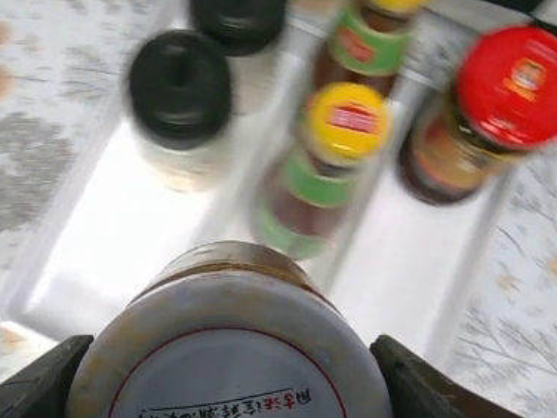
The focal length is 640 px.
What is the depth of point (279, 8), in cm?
35.6
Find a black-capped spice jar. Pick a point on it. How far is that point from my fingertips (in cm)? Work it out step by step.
Where the fingertips would meet: pixel (230, 345), depth ≈ 14.9 cm
Black-capped spice jar: pixel (178, 70), depth ≈ 34.5 cm
Ahead = object depth − fingertip depth = 34.5 − 14.9 = 19.6 cm
Right of the fingertips ≈ -2.9 cm
Down from the fingertips ≈ -12.4 cm
Total distance = √(ahead² + right² + down²) = √(19.6² + (-2.9)² + (-12.4)²) = 23.4 cm
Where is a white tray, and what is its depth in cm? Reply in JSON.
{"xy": [396, 267], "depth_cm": 44.8}
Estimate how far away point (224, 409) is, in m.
0.114
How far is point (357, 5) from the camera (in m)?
0.299
